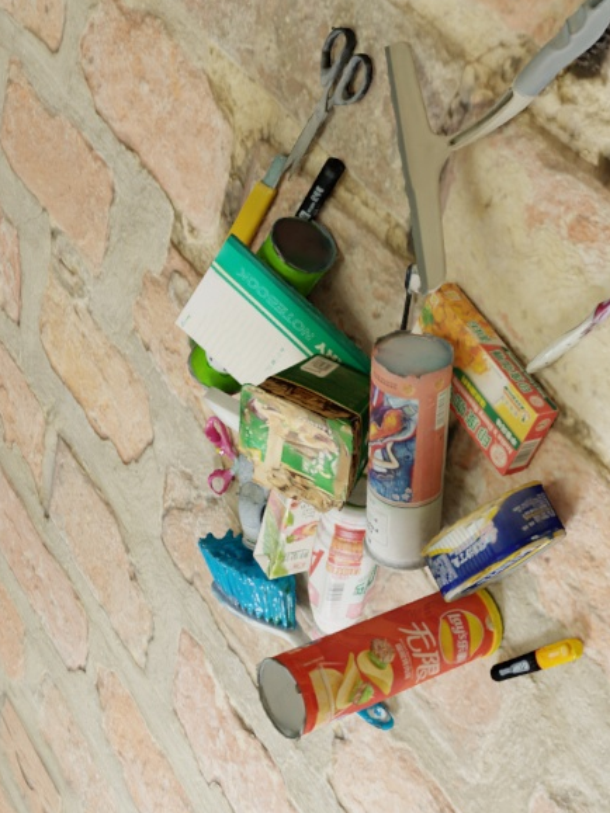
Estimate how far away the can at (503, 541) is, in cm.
106.6
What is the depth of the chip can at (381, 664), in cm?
109.9
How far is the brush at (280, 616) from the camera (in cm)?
138.2
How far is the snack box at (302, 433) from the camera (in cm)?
119.6
